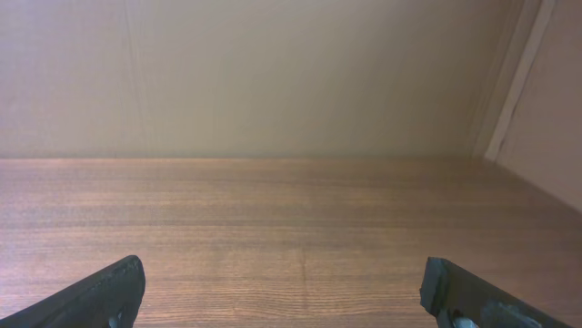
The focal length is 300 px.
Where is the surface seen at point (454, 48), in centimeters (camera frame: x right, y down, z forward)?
(33.6, -23.1, 59.0)

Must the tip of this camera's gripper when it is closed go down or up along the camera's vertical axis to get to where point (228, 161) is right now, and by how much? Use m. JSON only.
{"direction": "up", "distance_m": 0.038}

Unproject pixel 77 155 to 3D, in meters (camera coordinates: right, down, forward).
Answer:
(-0.440, -0.017, 0.612)

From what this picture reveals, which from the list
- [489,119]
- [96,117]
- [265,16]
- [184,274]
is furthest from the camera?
[489,119]

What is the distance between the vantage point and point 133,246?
37.2cm

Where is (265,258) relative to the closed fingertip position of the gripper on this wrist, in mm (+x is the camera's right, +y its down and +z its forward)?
(-27, 82, 269)

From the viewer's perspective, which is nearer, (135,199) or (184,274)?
(184,274)

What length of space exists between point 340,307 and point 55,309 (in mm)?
290

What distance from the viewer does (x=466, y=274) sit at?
0.256 ft

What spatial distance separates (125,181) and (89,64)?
232mm

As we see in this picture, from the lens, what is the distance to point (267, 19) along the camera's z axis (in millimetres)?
538

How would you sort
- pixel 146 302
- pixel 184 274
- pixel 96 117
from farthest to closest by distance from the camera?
pixel 96 117
pixel 184 274
pixel 146 302

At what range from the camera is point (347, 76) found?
1.955ft

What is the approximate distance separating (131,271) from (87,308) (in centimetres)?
1.8

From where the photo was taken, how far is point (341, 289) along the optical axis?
32.4 centimetres

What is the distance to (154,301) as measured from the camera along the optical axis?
0.30 metres

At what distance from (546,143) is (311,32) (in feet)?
1.61

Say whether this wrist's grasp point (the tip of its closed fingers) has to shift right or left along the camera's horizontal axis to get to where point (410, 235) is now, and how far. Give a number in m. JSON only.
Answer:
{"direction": "right", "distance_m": 0.173}

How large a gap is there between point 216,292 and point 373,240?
0.706 ft

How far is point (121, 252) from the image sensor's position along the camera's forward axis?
1.184 feet

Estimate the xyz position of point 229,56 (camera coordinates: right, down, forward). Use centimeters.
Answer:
(-11.1, -20.4, 55.9)

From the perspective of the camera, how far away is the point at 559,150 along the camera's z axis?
527 mm

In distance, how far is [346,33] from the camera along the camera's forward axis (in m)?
0.56

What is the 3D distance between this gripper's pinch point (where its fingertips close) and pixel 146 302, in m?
0.27

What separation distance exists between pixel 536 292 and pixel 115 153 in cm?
72.6

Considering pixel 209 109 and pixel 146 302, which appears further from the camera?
pixel 209 109

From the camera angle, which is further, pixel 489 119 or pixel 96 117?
pixel 489 119
